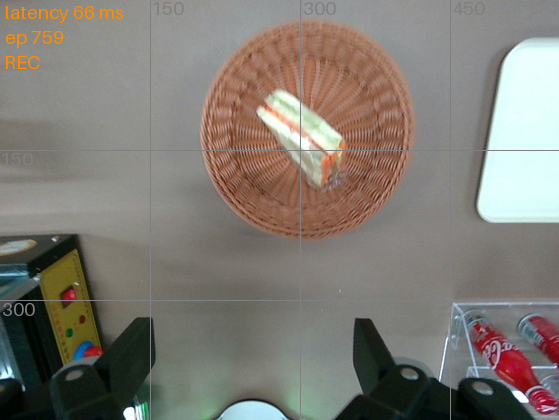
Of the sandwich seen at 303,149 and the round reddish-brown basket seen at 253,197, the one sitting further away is the round reddish-brown basket.
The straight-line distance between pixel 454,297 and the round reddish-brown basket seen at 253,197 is 399 millimetres.
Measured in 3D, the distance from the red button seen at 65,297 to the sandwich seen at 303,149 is 434 millimetres.
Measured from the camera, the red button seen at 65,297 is 526 millimetres away.
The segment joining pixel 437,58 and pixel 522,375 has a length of 460 millimetres.
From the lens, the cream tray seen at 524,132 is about 510 millimetres away.
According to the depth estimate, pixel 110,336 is 633 millimetres from the camera.
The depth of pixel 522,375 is 464 millimetres.
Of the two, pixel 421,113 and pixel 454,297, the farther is pixel 454,297.
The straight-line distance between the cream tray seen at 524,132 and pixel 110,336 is 784 millimetres.
